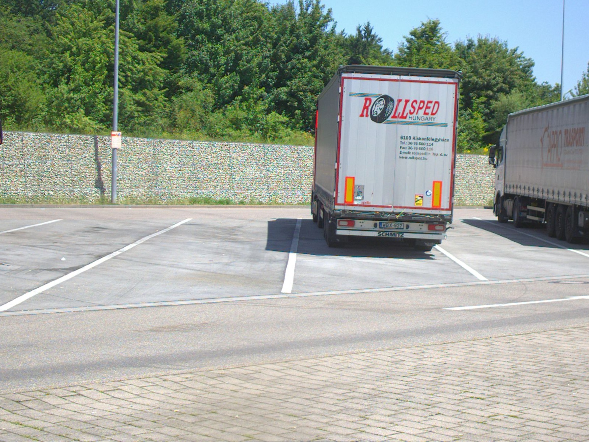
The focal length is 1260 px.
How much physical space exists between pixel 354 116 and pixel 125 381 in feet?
57.9

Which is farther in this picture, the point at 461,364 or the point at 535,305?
the point at 535,305

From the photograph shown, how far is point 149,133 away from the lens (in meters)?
51.5

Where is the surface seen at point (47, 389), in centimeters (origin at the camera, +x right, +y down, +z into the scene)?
(-181, 122, 926)

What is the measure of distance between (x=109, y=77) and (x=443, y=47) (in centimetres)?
2429

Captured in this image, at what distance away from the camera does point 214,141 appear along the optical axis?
52367 millimetres

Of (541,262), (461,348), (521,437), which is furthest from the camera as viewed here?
(541,262)

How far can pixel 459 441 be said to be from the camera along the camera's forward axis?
7.27 metres

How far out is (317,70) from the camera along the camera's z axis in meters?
60.5

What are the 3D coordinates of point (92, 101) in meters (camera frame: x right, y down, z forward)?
(-8.14, -4.80, 51.00)

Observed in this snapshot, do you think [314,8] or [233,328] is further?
[314,8]

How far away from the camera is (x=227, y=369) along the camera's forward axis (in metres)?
10.4

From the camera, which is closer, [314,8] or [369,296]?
[369,296]

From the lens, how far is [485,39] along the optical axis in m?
73.2

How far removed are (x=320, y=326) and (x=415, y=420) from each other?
6696 millimetres

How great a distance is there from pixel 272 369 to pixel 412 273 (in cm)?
1389

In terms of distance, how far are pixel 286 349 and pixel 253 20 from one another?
159ft

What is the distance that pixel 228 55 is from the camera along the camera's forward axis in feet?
188

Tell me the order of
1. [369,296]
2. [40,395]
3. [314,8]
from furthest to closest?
1. [314,8]
2. [369,296]
3. [40,395]

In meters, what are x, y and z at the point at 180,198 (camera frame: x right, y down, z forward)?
(-4.60, -0.90, 50.81)

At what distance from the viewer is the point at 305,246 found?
2889 centimetres

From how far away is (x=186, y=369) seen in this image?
34.5 ft

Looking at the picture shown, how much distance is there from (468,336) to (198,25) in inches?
1783
